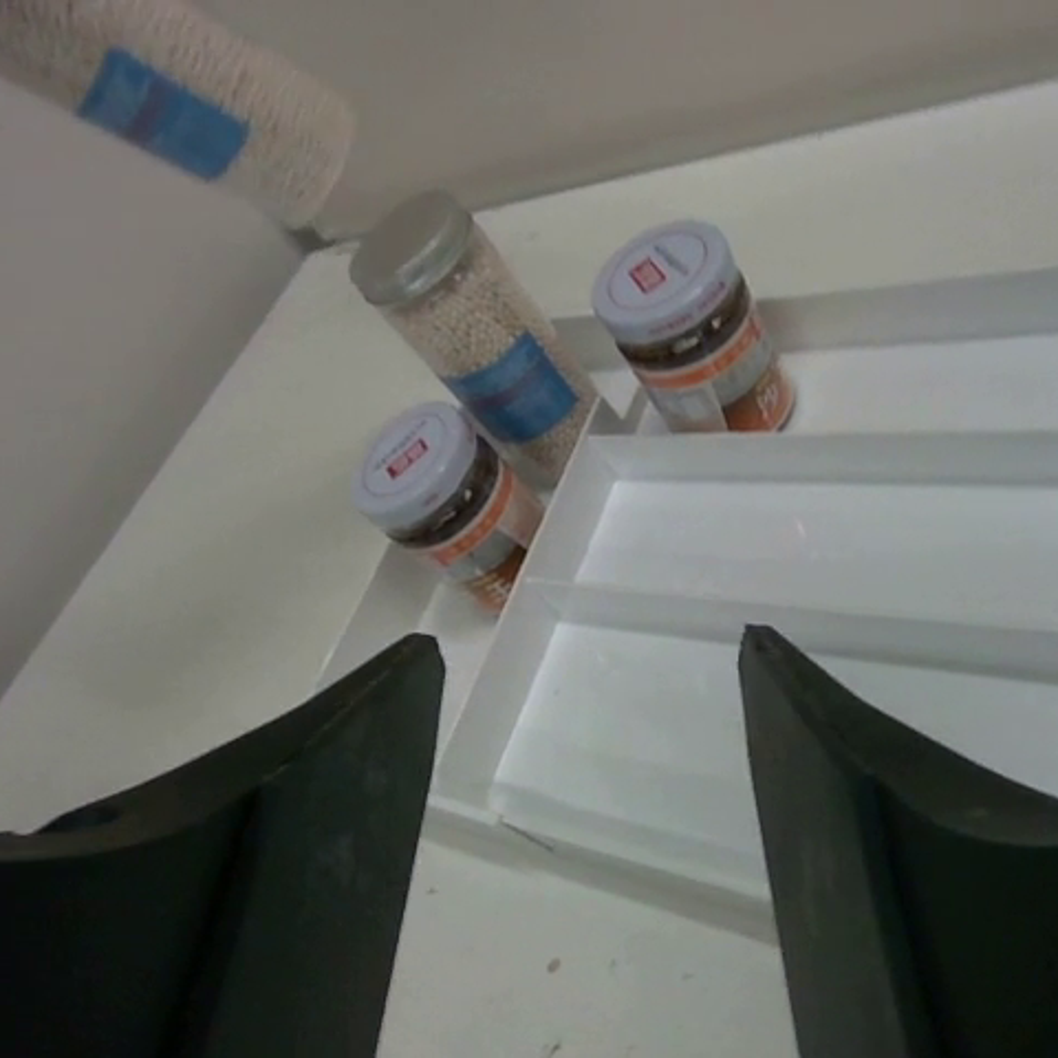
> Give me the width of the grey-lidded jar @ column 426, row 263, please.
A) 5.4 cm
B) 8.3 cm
A)
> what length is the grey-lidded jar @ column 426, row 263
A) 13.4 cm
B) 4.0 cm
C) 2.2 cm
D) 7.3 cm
A)
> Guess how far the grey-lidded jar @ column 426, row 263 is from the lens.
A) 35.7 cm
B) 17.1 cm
A)
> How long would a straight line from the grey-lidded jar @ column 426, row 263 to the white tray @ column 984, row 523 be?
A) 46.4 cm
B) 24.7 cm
B)
